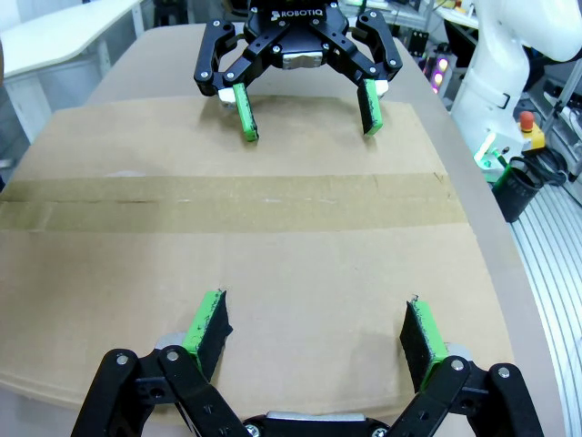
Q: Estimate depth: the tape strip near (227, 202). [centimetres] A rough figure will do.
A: 19 cm
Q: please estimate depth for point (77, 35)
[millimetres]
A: 675 mm
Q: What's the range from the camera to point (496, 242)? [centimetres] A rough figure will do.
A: 32 cm
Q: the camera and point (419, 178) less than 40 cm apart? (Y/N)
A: Y
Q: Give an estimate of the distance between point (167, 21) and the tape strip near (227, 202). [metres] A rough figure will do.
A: 2.73 m
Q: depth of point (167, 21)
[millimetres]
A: 2177 mm
